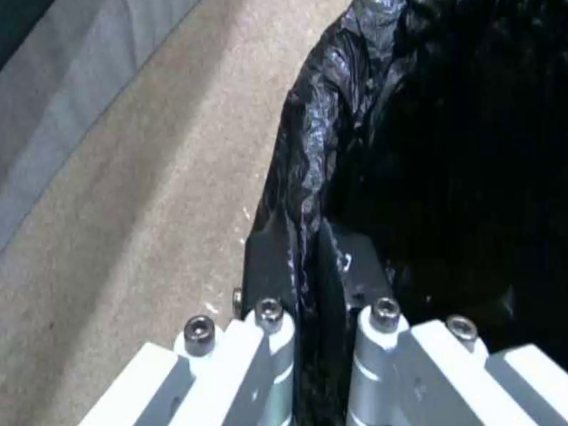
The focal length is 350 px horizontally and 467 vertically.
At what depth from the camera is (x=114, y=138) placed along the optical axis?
0.47 m

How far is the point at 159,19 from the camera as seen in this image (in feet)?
1.64

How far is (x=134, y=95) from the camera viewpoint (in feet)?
1.62

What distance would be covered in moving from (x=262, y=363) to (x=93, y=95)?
0.46 m

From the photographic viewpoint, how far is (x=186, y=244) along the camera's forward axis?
1.371 ft

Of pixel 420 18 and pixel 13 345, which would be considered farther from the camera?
pixel 13 345

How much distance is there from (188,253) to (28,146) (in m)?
0.20

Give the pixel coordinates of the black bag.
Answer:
(474, 136)

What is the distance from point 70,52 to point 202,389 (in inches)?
16.80

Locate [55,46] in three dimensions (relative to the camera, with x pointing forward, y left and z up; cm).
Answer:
(37.0, 24.4, 13.4)

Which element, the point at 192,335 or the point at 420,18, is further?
the point at 420,18

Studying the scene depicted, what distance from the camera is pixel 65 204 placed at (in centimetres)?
42.5

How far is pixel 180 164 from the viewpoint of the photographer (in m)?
0.46

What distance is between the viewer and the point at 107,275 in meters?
0.40

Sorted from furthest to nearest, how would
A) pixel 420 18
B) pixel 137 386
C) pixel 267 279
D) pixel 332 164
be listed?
pixel 420 18, pixel 332 164, pixel 267 279, pixel 137 386

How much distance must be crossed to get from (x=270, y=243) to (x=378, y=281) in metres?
0.03

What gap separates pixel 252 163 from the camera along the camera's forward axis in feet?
1.53

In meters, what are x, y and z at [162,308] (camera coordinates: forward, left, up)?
(0.386, 0.136, -0.080)
